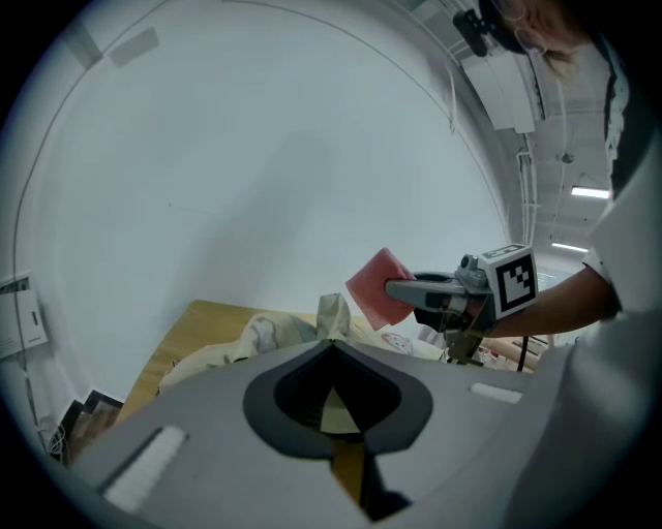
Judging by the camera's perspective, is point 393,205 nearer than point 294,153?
No

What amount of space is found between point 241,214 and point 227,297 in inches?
9.58

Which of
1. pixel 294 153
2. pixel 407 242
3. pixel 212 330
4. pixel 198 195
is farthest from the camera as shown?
pixel 407 242

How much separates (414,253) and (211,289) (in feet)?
2.656

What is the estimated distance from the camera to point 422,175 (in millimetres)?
638

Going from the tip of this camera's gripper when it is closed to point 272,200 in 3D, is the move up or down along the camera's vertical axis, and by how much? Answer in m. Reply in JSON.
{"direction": "up", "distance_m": 0.231}

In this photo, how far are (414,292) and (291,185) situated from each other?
1.395 feet

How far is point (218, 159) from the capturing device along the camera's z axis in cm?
32.5

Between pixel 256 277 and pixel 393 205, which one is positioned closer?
pixel 256 277

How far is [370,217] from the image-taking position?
55.5 centimetres

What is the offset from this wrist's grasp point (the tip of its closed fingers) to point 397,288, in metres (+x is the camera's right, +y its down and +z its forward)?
(0.079, -0.020, 0.084)

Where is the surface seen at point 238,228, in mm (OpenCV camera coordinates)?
(-255, -94, 388)

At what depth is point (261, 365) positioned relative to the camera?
0.070m

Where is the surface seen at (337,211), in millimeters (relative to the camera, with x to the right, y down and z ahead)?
(22, -171, 499)

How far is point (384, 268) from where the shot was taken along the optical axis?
0.213m

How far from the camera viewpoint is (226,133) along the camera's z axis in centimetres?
31.3

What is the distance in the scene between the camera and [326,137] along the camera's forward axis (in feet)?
1.430

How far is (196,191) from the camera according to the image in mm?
318

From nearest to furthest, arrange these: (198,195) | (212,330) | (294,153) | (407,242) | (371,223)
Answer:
(212,330)
(198,195)
(294,153)
(371,223)
(407,242)

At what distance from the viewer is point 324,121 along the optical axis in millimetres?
421

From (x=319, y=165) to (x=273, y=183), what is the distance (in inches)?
6.11

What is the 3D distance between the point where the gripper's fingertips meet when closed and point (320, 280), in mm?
411

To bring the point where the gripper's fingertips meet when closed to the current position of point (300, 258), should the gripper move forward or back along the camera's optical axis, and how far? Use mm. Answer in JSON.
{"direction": "forward", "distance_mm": 368}

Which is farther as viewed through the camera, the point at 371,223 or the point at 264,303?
the point at 371,223

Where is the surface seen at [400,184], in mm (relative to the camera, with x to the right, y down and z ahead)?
(295, -334, 588)

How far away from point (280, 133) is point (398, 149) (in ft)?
1.617

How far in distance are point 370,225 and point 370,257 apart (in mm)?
121
